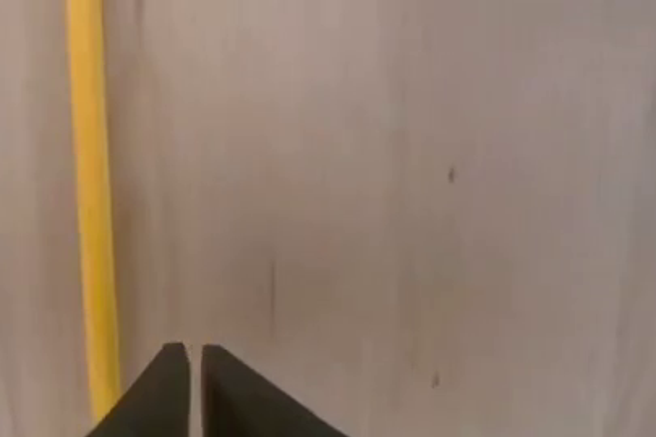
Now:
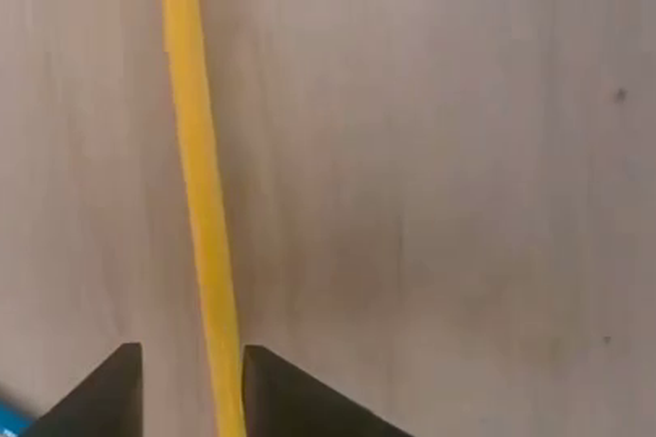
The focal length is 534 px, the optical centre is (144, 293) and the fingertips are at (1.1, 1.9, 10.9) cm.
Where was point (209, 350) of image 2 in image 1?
[90, 360]
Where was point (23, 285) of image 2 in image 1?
out of view
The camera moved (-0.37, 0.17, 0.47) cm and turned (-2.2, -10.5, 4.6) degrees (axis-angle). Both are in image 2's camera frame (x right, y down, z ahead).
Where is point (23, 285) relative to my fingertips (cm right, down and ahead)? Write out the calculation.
Match in image 1: out of view, so can't triangulate
Depth by eye: about 13.6 cm
Right of the camera = (x - centre x) * depth / focal length = (23 - 144) * 13.6 / 534 = -3.1 cm
Down from the camera = (y - centre y) * depth / focal length = (285 - 293) * 13.6 / 534 = -0.2 cm
From the fingertips = (right, down, depth) - fingertips = (-3.1, -0.2, 13.6) - (1.1, 1.9, 10.9) = (-4.2, -2.1, 2.7) cm
Between the fingers? no
